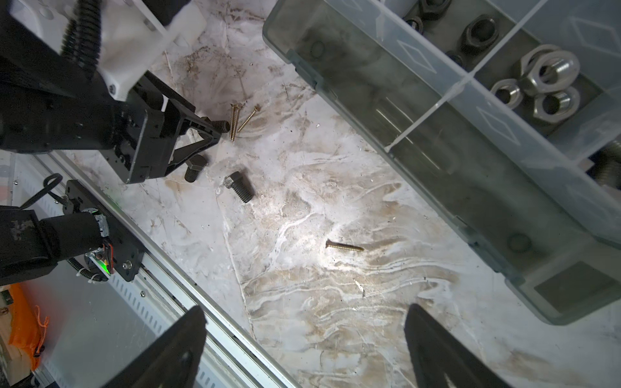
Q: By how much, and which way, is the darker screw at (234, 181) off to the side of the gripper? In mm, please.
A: Best guess: 79 mm to the left.
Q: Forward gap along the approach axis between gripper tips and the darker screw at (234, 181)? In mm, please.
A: 166 mm in the pointing direction.
